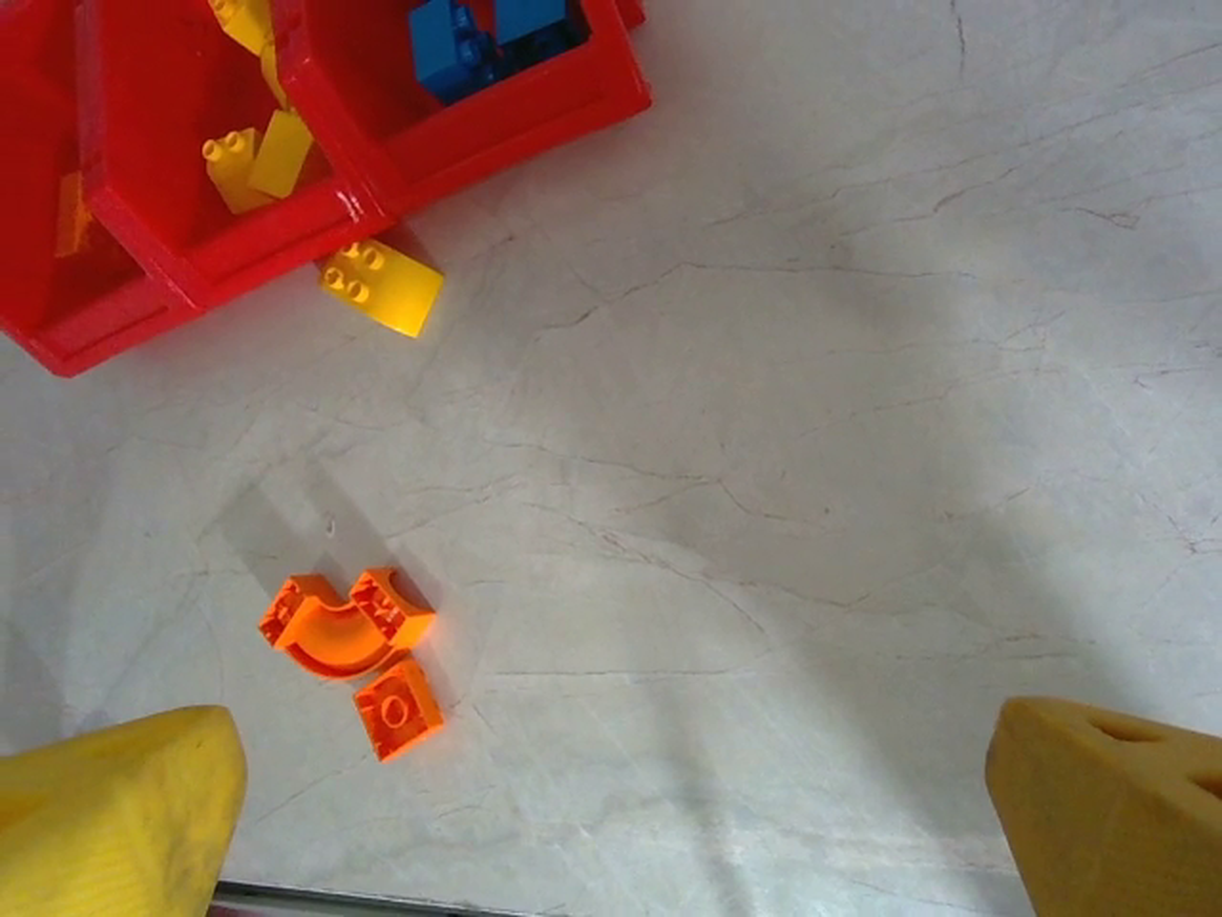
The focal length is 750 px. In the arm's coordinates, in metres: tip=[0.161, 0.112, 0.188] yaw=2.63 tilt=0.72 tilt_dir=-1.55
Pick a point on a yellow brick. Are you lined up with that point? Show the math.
Yellow brick: at (375, 277)
Going straight down, the gripper lands at: (826, 633)
Gap right in the picture: about -0.184 m
Gap up in the picture: about 0.152 m
Picture right, in the arm's axes = (cos(yaw), sin(yaw)) = (cos(2.63), sin(2.63)) = (-0.872, 0.490)
Picture up, in the arm's axes = (-sin(yaw), cos(yaw)) = (-0.490, -0.872)
Move = gap right * picture right + gap up * picture up = -0.184 * (-0.872, 0.490) + 0.152 * (-0.490, -0.872) = (0.086, -0.223) m
New position = tip + move = (0.161, 0.112) + (0.086, -0.223) = (0.247, -0.111) m
Distance to move = sqrt(0.086^2 + (-0.223)^2) = 0.239 m
Lined up (within 0.02 m)? 0.239 >= 0.02, so no
